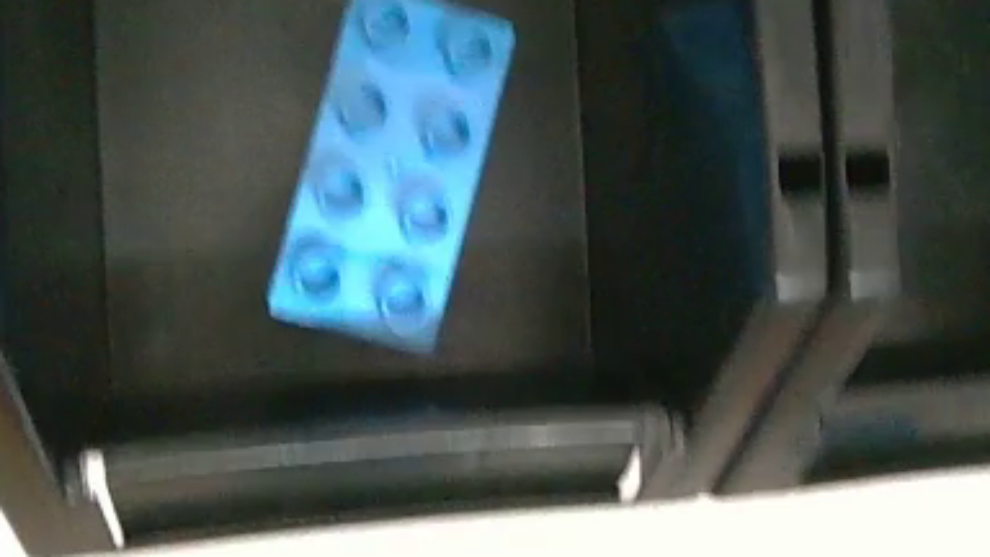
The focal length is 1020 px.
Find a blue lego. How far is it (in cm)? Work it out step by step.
Location: (393, 161)
Endpoints: (307, 143), (476, 190)
Size in the image = sqrt((476 - 307)^2 + (190 - 143)^2) = 175 px
True size: about 3.2 cm
Depth = focal length * true size / size in the image = 1020 * 3.2 / 175 = 18.7 cm
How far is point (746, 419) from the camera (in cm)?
16.8
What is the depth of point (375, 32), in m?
0.19
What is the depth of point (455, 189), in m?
0.19
